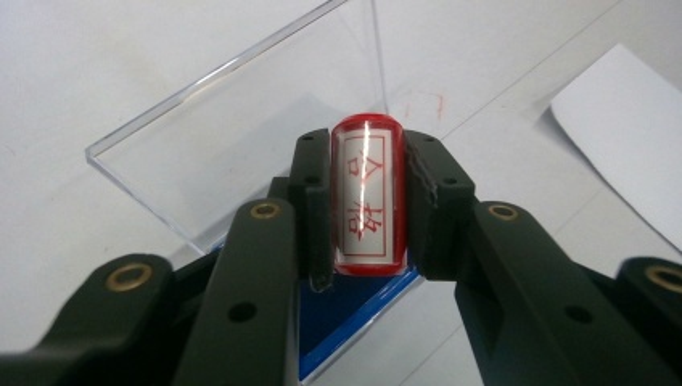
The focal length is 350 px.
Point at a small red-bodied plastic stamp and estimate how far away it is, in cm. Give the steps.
Position in the image: (367, 151)
Endpoints: (366, 113), (369, 275)
Span in pixels = sqrt((369 - 366)^2 + (275 - 113)^2) = 162 px
True span: about 4.7 cm
Distance from the camera = focal length * true span / span in pixels = 350 * 4.7 / 162 = 10.2 cm
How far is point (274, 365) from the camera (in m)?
0.05
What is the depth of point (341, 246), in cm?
10.1
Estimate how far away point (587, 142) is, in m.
0.24
